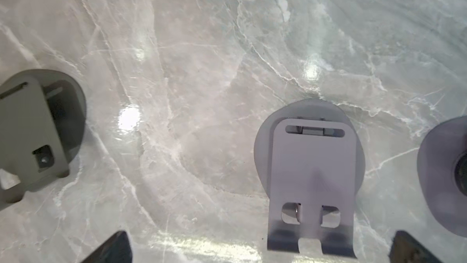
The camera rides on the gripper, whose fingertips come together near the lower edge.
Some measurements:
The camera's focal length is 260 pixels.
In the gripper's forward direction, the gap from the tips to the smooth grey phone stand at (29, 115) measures 4 inches.
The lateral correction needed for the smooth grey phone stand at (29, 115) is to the left.
